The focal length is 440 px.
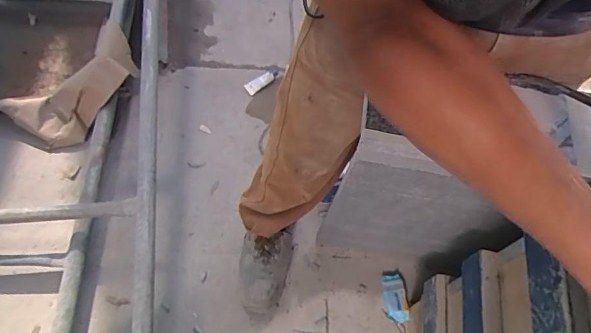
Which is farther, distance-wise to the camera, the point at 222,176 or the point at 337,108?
the point at 222,176

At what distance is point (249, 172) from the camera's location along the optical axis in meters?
1.209

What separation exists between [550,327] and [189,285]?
31.67 inches

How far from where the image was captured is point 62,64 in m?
1.245

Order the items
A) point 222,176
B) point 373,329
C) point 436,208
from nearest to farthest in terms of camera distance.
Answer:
point 436,208 → point 373,329 → point 222,176

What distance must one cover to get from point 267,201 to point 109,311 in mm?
467

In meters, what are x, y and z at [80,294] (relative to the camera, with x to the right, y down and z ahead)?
(-0.487, 0.288, 1.001)

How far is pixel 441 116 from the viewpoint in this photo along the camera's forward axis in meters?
0.289

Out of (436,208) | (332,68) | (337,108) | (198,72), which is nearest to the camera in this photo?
(332,68)

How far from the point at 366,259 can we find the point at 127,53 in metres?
0.827

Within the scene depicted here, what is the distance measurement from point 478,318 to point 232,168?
74.8 centimetres

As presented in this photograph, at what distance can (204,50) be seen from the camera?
1344 mm

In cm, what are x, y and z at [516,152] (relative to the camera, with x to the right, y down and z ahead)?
(13.9, -0.9, 27.6)

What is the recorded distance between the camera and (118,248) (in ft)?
3.578

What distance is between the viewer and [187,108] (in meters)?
1.249

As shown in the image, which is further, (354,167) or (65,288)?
(65,288)

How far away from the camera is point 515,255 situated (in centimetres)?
62.8

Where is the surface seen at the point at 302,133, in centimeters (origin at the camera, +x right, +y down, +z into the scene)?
(1.1, -5.0, 66.8)

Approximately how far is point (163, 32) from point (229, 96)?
24.8 cm

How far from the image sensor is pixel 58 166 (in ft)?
3.831

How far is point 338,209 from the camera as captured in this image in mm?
778

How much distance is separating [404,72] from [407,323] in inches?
34.31

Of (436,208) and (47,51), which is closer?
(436,208)
